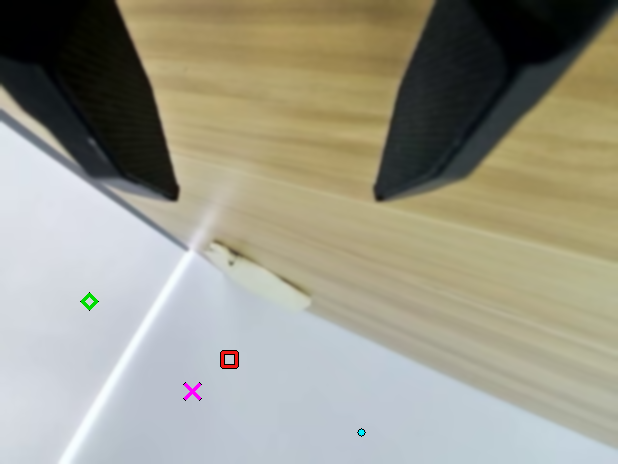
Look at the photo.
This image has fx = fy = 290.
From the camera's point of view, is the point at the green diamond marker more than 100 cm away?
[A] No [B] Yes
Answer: A
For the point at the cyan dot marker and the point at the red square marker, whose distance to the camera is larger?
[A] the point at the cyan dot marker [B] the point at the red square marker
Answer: B
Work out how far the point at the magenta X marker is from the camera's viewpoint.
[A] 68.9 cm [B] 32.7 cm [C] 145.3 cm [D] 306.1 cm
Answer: A
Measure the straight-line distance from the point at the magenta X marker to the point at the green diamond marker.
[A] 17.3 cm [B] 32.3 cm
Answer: B
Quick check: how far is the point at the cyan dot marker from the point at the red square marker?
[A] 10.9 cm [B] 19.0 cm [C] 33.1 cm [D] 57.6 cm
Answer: C
